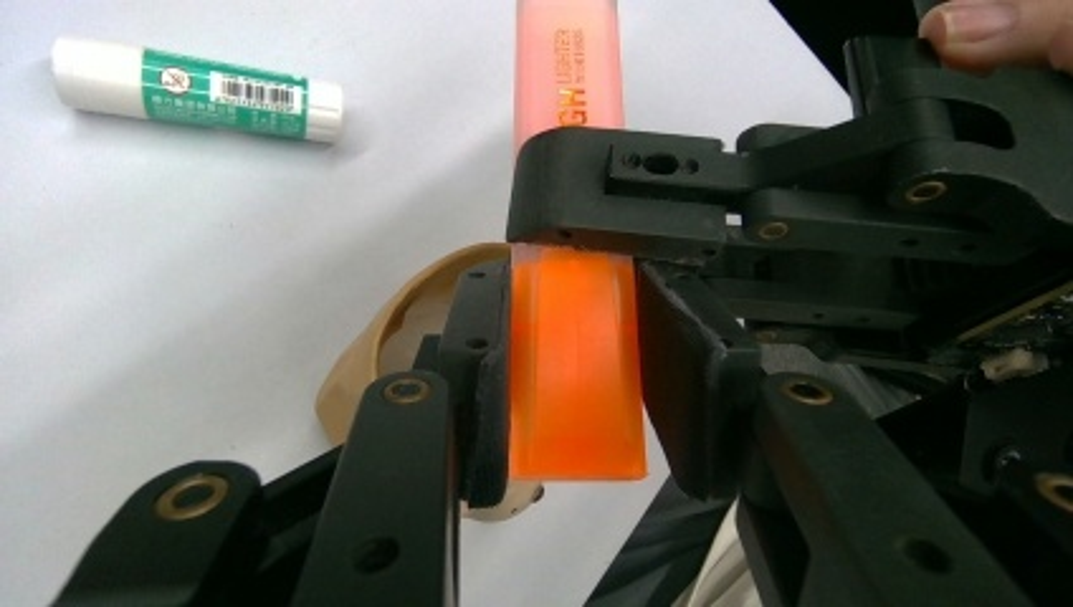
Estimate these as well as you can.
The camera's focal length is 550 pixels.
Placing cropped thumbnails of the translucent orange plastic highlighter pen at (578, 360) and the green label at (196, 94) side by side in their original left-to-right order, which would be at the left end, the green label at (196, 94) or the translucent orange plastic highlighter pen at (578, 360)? the green label
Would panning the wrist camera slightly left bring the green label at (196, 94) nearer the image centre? yes
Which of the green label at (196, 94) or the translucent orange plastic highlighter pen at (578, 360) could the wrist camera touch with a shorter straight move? the translucent orange plastic highlighter pen
